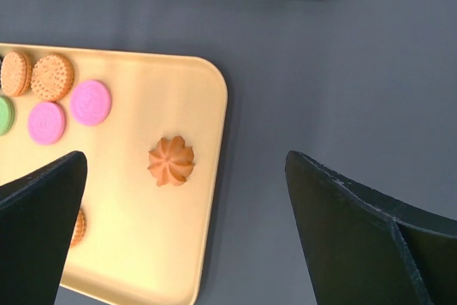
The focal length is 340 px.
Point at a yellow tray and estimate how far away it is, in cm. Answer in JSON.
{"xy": [137, 260], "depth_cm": 29.5}
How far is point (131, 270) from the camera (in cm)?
29.6
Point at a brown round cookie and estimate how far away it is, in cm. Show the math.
Pixel: (53, 69)
Edge pixels: (53, 54), (53, 100)
Size in pixels = 100 - 54 = 46 px
Actual size ≈ 4.7 cm
Depth = focal length × actual size / size in pixels = 340 × 4.7 / 46 = 34.7 cm
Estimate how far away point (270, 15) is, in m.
0.283
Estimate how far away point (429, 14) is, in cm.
24.4
